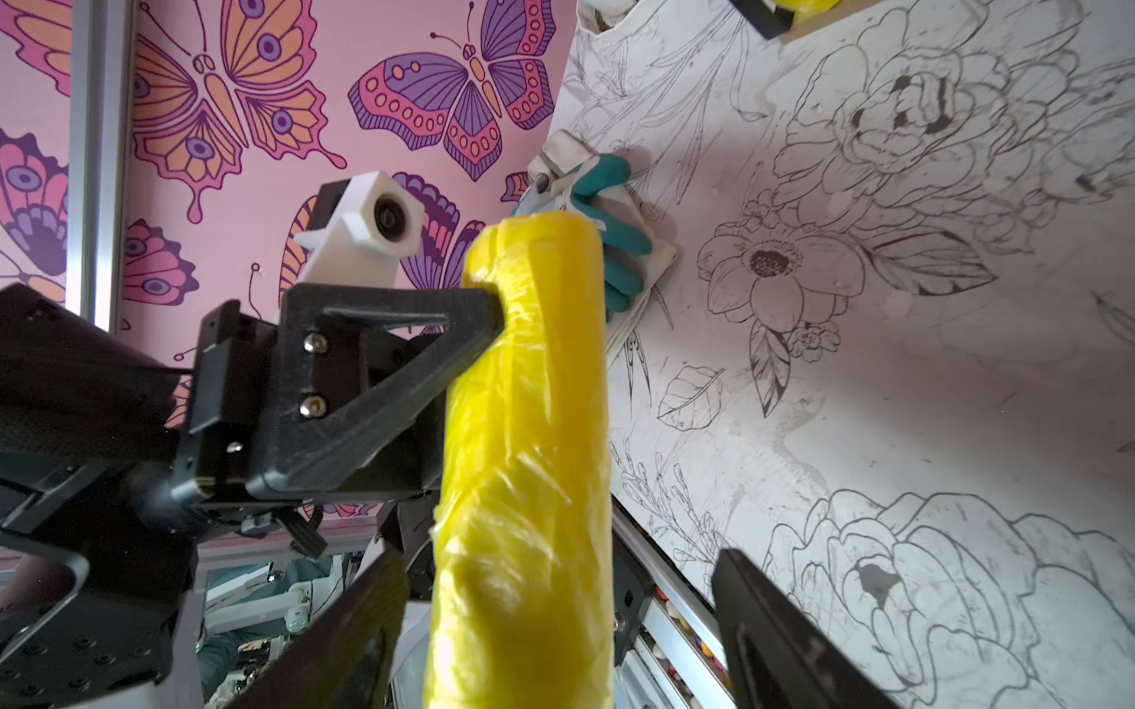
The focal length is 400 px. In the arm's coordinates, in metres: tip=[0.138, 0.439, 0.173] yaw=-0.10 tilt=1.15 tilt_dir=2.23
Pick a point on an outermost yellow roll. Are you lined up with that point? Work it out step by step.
Outermost yellow roll: pixel (522, 530)
Where the gripper would land if it went straight down: (860, 524)
Error right in the image ≈ -0.010 m
Error up in the image ≈ 0.009 m
Image right, in the arm's axes = (cos(yaw), sin(yaw)) = (cos(-0.10), sin(-0.10)) = (0.995, -0.100)
Image up, in the arm's axes = (-sin(yaw), cos(yaw)) = (0.100, 0.995)
Move = error right · image right + error up · image up = -0.010 · (0.995, -0.100) + 0.009 · (0.100, 0.995) = (-0.009, 0.010) m
Goal = tip + move = (0.138, 0.439) + (-0.009, 0.010) = (0.129, 0.449) m
Distance to move = √((-0.009)² + 0.010²) = 0.013 m
Lined up (within 0.02 m)? 0.013 < 0.02, so yes
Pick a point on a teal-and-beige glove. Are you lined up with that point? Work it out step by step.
Teal-and-beige glove: pixel (605, 171)
Where the gripper would land if it went straight down: (860, 524)
Error right in the image ≈ -0.127 m
Error up in the image ≈ 0.240 m
Image right, in the arm's axes = (cos(yaw), sin(yaw)) = (cos(-0.10), sin(-0.10)) = (0.995, -0.100)
Image up, in the arm's axes = (-sin(yaw), cos(yaw)) = (0.100, 0.995)
Move = error right · image right + error up · image up = -0.127 · (0.995, -0.100) + 0.240 · (0.100, 0.995) = (-0.102, 0.252) m
Goal = tip + move = (0.138, 0.439) + (-0.102, 0.252) = (0.036, 0.691) m
Distance to move = √((-0.102)² + 0.252²) = 0.272 m
Lined up (within 0.02 m)? 0.272 ≥ 0.02, so no
